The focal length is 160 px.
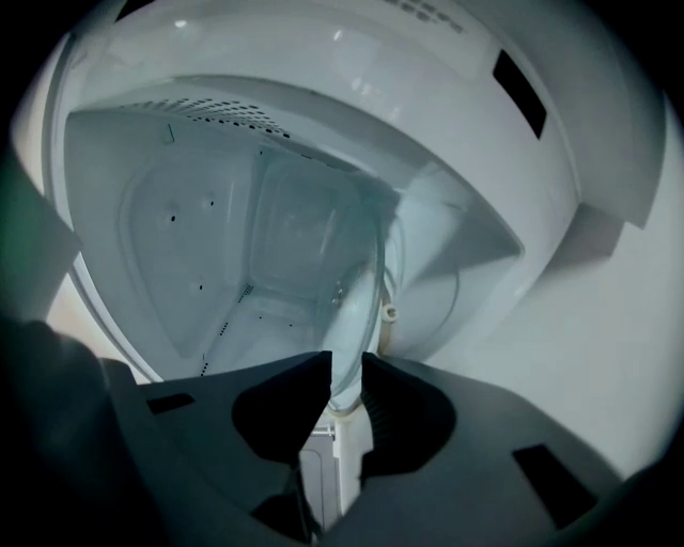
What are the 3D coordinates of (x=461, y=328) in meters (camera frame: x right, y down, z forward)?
(0.062, 0.030, 0.072)

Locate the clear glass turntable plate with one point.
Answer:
(362, 280)

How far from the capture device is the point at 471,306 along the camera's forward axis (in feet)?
0.22

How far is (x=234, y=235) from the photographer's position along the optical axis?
9.05 inches

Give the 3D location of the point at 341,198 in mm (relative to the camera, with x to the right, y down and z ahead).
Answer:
(-4, -120, 249)

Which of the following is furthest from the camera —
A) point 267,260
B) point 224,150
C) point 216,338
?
point 267,260

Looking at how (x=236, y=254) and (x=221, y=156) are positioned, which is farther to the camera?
(x=236, y=254)

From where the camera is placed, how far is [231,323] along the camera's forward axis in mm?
249

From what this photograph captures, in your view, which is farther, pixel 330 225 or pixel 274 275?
pixel 274 275

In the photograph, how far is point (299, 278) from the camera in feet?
1.12

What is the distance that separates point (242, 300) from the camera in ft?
0.97

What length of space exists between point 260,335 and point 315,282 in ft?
0.51

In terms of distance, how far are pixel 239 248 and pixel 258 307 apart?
0.13 metres

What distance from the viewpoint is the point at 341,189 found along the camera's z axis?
9.53 inches

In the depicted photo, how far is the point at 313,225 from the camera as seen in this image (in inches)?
11.06

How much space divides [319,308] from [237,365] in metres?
0.19

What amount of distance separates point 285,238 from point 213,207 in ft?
0.47

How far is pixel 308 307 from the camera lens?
355 millimetres
